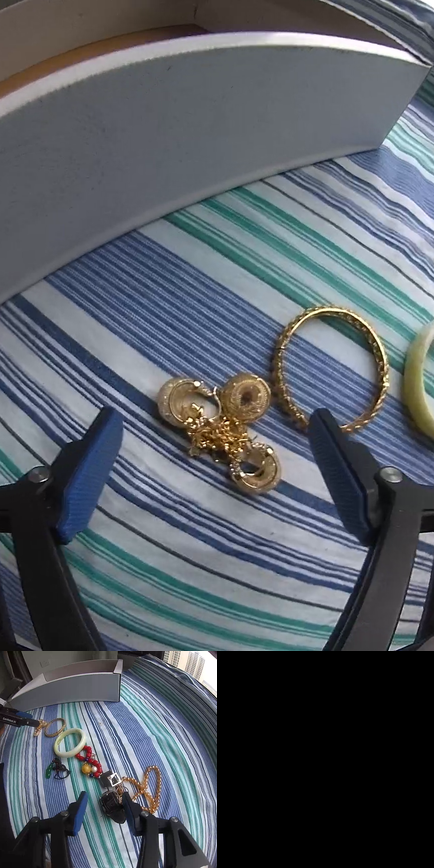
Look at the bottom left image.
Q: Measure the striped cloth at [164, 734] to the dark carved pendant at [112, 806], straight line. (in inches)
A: 8.4 inches.
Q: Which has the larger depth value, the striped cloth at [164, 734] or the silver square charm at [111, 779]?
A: The striped cloth.
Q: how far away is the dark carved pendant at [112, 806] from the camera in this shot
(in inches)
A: 4.1 inches.
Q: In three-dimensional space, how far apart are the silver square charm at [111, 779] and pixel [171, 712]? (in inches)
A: 11.7 inches.
